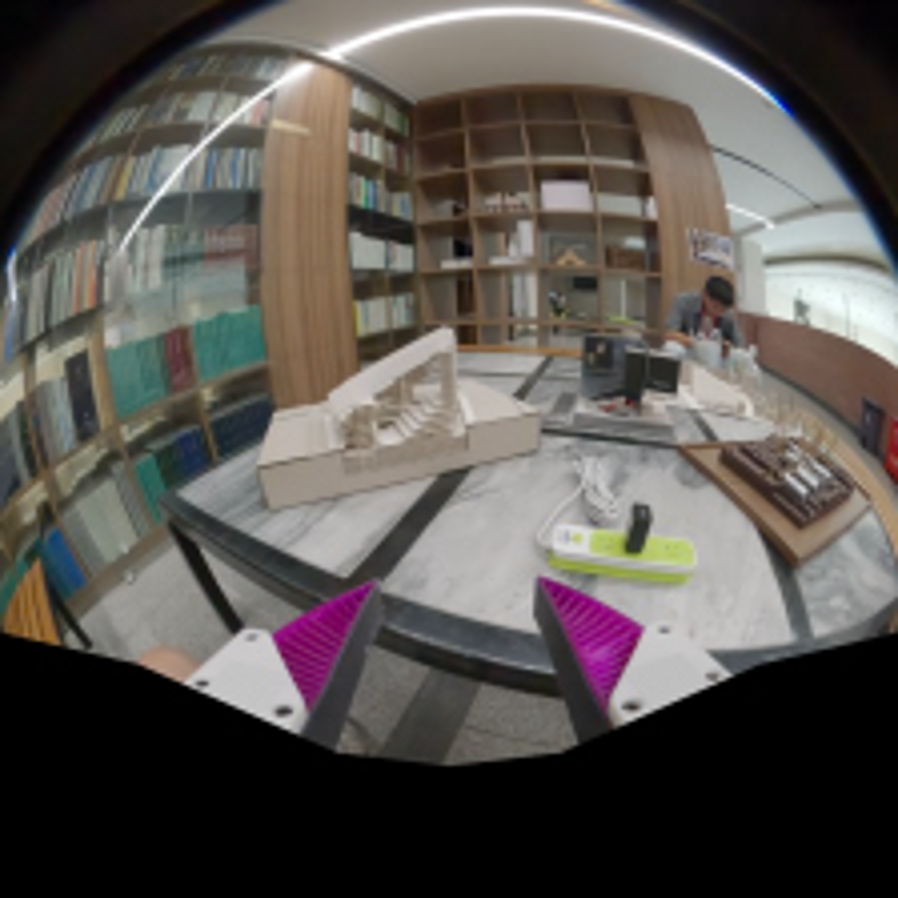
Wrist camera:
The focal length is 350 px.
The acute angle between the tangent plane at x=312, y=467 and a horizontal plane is 84 degrees.
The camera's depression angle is 24 degrees.
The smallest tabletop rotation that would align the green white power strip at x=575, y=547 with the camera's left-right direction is 22 degrees.
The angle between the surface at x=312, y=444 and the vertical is 89 degrees.
